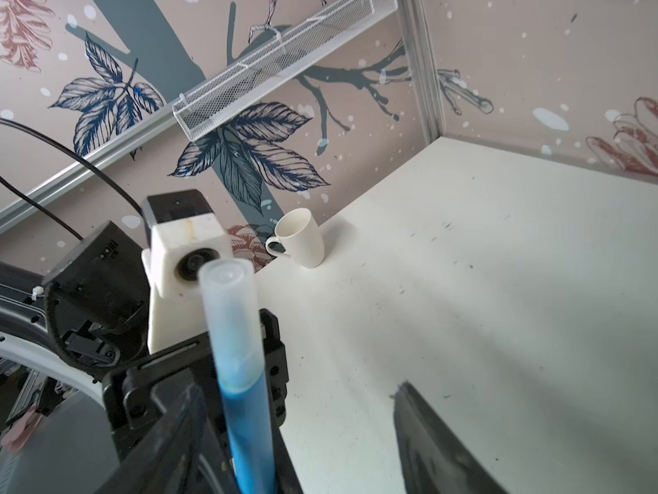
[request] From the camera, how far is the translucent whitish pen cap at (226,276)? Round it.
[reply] 8 centimeters.
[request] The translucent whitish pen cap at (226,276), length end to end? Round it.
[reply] 4 centimeters.
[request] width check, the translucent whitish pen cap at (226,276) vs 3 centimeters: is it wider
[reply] No.
